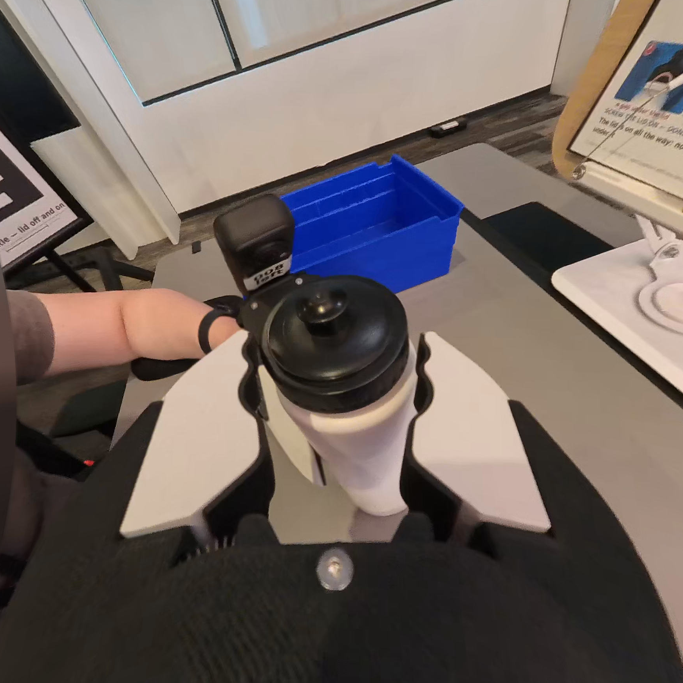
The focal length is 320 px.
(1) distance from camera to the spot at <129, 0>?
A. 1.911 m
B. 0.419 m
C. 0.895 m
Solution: A
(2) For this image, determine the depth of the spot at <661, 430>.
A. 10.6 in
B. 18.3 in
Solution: A
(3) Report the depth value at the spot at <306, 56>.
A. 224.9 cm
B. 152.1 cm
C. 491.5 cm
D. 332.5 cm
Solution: A
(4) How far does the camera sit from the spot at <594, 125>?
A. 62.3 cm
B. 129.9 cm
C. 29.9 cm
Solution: C
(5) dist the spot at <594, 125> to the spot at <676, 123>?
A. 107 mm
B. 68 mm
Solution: B
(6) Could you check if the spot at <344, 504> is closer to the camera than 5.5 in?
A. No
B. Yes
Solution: A
